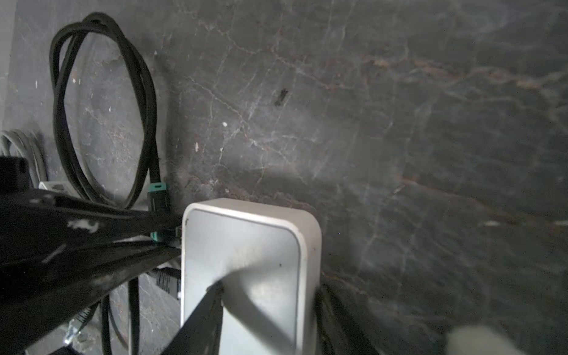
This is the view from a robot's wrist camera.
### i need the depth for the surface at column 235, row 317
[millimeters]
Maybe 92 mm.

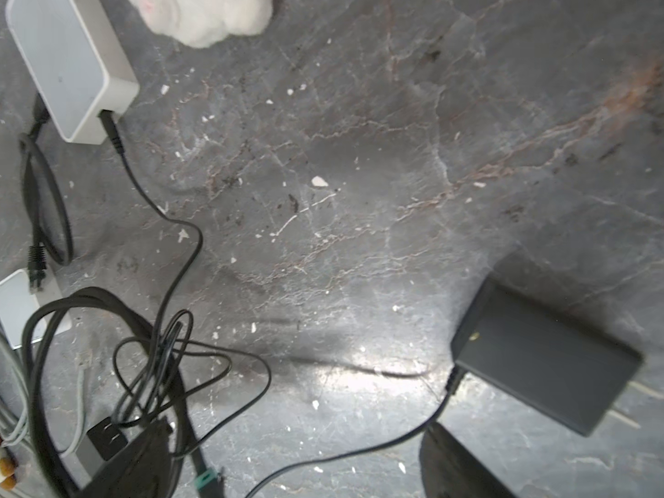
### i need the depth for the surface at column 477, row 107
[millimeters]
Maybe 138 mm.

